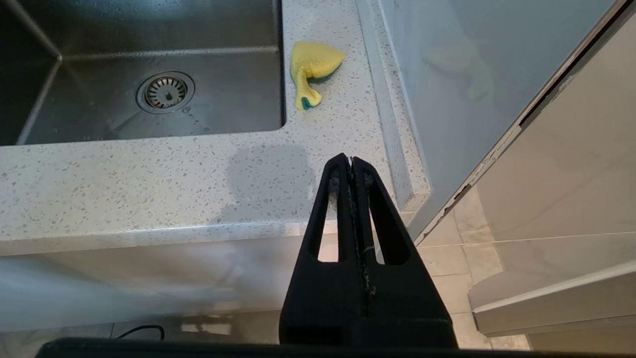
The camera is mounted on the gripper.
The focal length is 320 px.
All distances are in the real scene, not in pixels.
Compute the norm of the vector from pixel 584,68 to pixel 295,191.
Just about 21.7cm.
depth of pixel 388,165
30.3cm, roughly.
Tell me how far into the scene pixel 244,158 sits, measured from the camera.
The depth is 30.9cm.
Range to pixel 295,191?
Roughly 29.1cm from the viewpoint.
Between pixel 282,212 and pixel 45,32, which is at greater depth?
Pixel 45,32 is the more distant one.
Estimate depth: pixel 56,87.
About 64.5cm from the camera.
